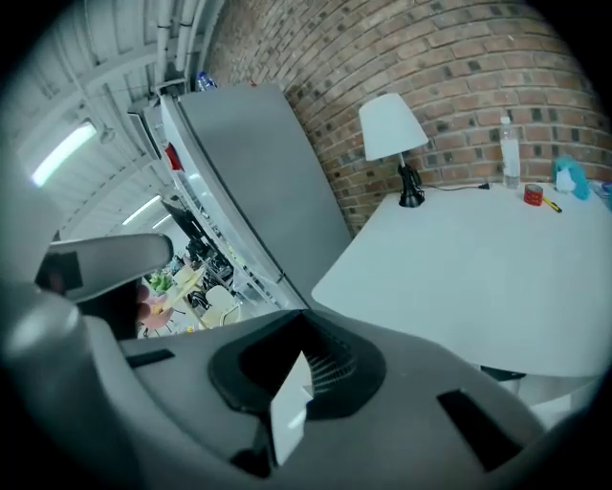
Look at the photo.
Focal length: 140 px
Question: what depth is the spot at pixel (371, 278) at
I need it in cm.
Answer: 29.9

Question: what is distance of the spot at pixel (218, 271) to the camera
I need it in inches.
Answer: 111.9

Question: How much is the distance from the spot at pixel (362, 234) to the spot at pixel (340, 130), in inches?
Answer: 20.1

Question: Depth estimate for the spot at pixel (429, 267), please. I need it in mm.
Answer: 239

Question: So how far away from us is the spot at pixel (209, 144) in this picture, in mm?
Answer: 389

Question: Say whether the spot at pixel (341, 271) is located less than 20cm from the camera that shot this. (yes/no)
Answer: No

